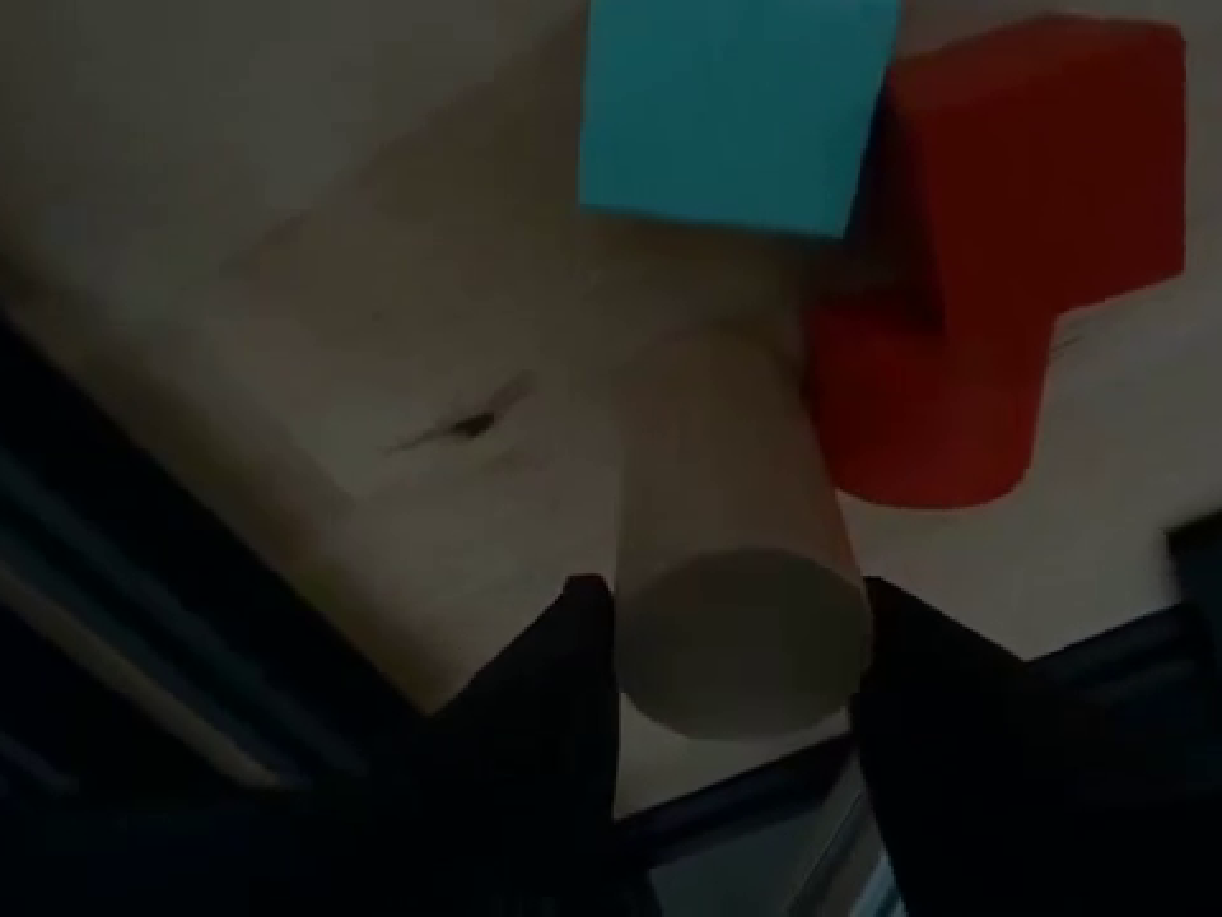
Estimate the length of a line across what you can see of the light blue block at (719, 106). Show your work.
Physical size ≈ 3.3 cm
Endpoints: (584, 96), (868, 119)
Size in pixels = √((868 − 584)² + (119 − 96)²) = 285 px
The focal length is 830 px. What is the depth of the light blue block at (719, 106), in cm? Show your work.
Distance from the camera = focal length × physical size ÷ size in pixels = 830 × 3.3 ÷ 285 = 9.6 cm
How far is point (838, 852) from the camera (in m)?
0.17
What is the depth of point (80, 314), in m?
0.14
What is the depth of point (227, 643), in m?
0.15
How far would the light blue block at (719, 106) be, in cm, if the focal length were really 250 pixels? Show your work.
Distance from the camera = focal length × physical size ÷ size in pixels = 250 × 3.3 ÷ 285 = 2.9 cm
